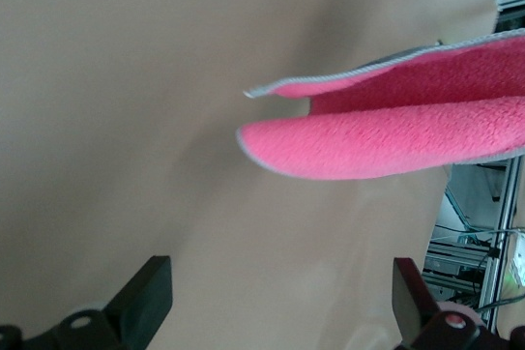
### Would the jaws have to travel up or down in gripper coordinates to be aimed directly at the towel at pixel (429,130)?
up

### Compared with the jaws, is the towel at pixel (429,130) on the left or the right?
right

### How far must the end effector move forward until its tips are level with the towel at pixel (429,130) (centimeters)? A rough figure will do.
7

